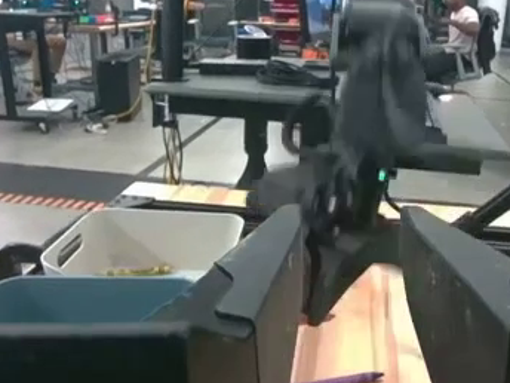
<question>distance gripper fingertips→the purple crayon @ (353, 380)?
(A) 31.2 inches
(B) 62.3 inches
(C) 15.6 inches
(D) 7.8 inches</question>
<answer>(C) 15.6 inches</answer>
